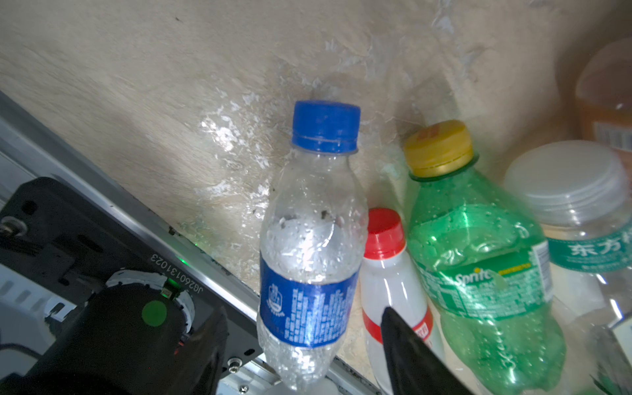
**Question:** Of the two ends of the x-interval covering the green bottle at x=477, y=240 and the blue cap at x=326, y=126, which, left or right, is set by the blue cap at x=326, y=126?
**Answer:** left

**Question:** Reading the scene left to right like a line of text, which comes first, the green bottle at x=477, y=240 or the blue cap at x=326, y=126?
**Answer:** the blue cap

